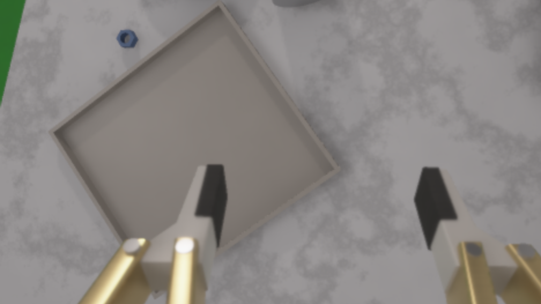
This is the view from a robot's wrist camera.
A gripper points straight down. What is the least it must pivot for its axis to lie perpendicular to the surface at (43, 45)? about 0°
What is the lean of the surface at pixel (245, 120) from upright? about 90°
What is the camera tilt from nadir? about 12°
